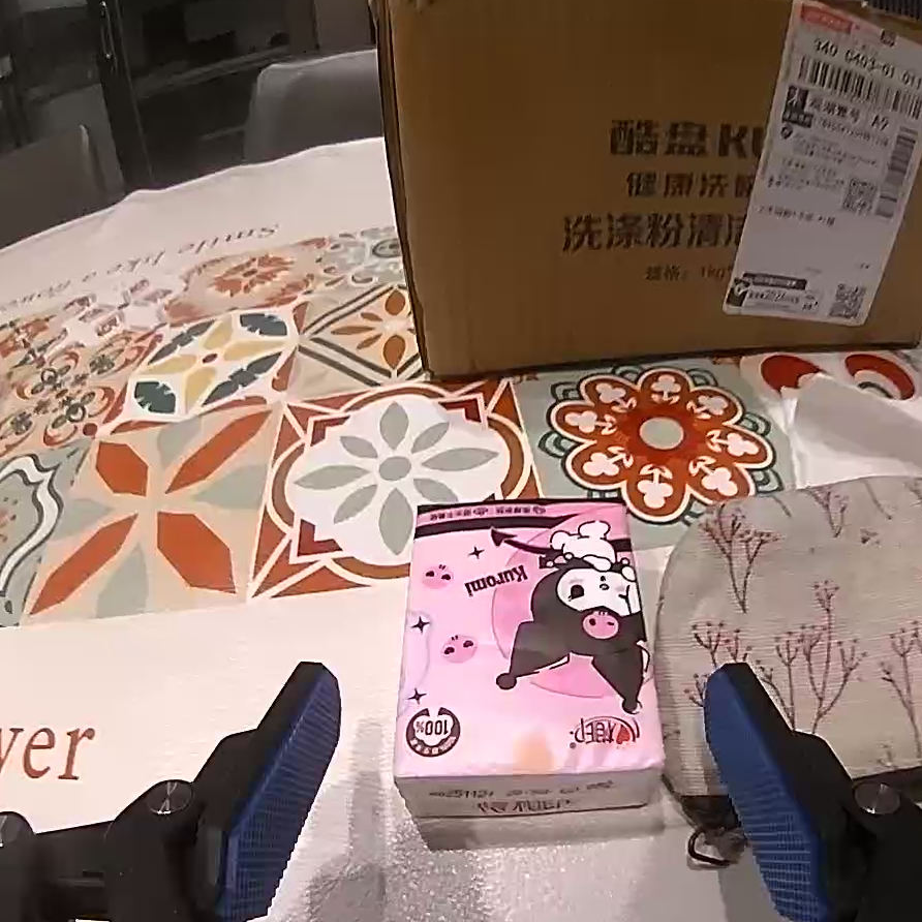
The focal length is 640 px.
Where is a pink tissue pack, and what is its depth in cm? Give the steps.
Position in the image: (526, 694)
Opposite edges: (402, 665), (646, 648)
Apparent span = √((646 - 402)² + (665 - 648)²) = 245 px
True span ≈ 4.9 cm
Depth = focal length × true span / apparent span = 640 × 4.9 / 245 = 12.8 cm
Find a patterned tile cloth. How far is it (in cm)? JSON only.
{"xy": [239, 428], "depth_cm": 22.7}
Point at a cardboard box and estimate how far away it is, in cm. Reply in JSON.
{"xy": [538, 88], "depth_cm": 16.1}
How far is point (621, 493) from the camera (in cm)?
19.4
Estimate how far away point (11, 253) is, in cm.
50.1
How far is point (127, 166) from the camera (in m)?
1.222
